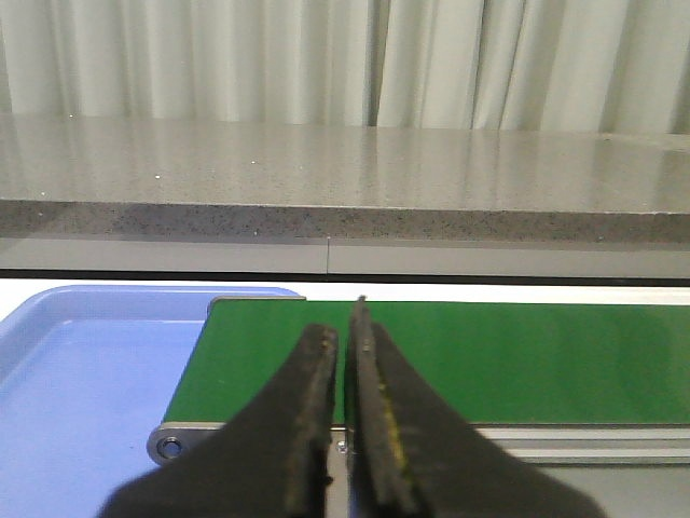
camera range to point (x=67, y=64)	106.0 centimeters
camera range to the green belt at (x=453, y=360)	36.6 centimeters
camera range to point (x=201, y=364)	35.5 centimeters
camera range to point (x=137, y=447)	37.2 centimeters
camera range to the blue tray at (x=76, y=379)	44.2 centimeters
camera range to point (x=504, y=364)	36.3 centimeters
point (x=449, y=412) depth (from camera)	7.9 centimeters
